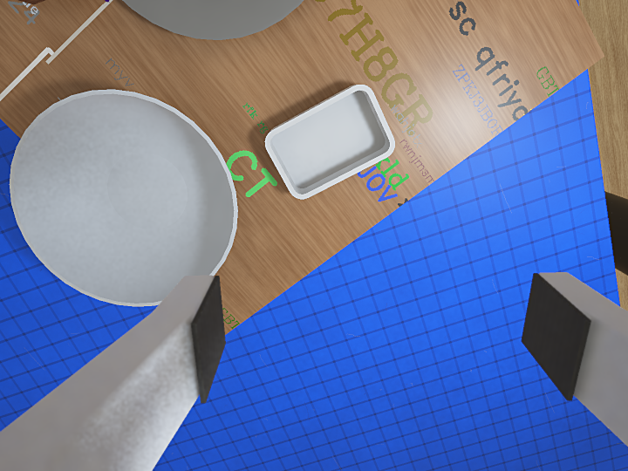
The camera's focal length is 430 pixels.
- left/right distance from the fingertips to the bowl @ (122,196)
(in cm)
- Compared with the fingertips, the bowl @ (122,196) sits off to the side by 18.1 centimeters to the left.
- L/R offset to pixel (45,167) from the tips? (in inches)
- The left/right displacement of pixel (45,167) relative to the tool tip is 8.9 inches to the left.
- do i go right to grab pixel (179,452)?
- No
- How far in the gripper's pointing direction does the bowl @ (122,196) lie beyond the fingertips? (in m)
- In the gripper's forward direction, the gap from the tips to the bowl @ (122,196) measures 0.258 meters.
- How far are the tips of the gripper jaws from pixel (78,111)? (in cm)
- Pixel (78,111) is located 29.8 centimeters from the end effector's fingertips.
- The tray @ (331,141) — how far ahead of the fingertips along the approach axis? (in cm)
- For the fingertips to be even with the tray @ (331,141), the arm must advance 26.5 centimeters.
